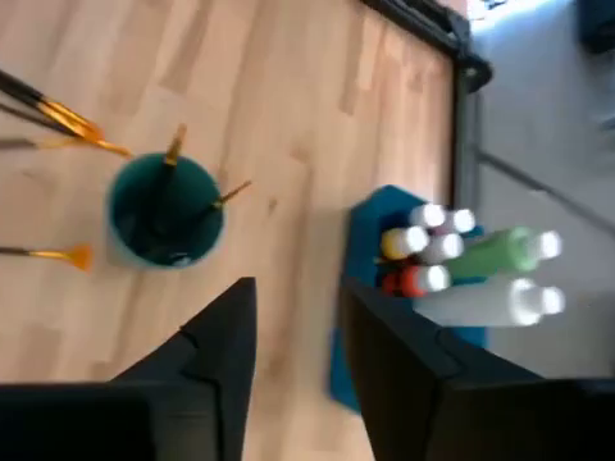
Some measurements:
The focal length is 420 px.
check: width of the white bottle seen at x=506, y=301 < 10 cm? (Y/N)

Y.

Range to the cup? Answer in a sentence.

The distance between the camera and the cup comes out to 34.6 cm.

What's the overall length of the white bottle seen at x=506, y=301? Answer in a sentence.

The maximum extent of the white bottle seen at x=506, y=301 is roughly 16.1 cm.

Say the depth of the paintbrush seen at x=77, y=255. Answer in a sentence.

From where the picture was taken, the paintbrush seen at x=77, y=255 is about 37.5 cm away.

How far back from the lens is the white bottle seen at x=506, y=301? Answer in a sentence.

The distance from the camera to the white bottle seen at x=506, y=301 is 43.3 cm.

